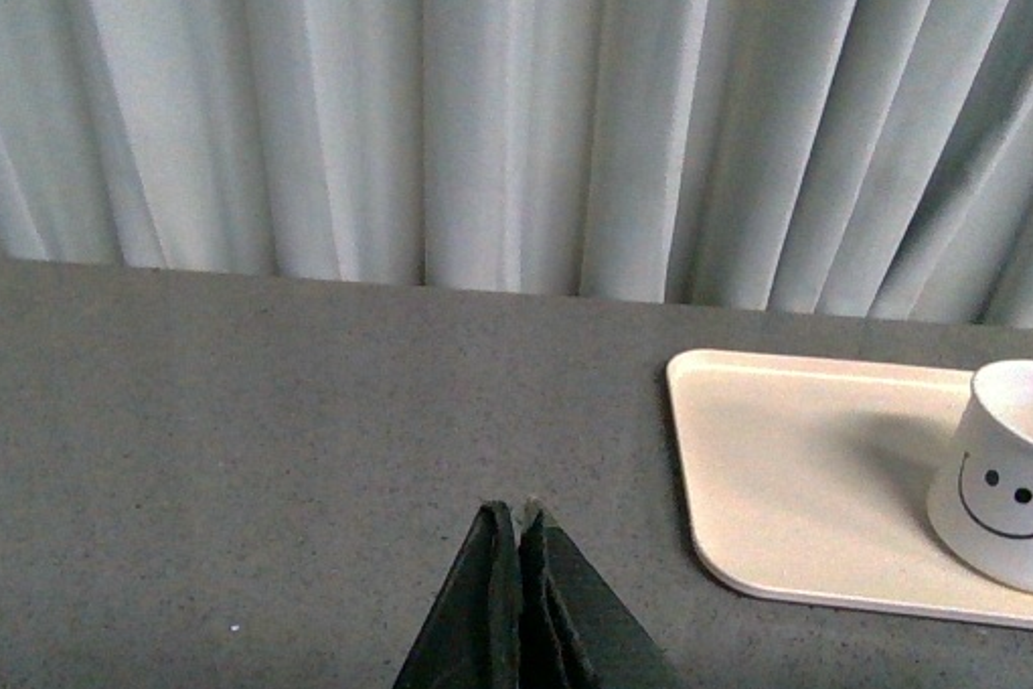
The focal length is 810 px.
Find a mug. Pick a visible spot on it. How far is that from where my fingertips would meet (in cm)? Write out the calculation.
Where the fingertips would meet: at (507, 528), depth ≈ 10.2 cm
Mug: at (1007, 497), depth ≈ 38.4 cm
Forward = object depth − fingertip depth = 38.4 − 10.2 = 28.2 cm
Right of the fingertips ≈ 26.5 cm
Down from the fingertips ≈ 4.5 cm
Total distance = √(forward² + right² + down²) = √(28.2² + 26.5² + 4.5²) = 39.0 cm
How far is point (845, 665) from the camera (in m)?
0.36
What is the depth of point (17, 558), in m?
0.42
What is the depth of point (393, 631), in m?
0.38
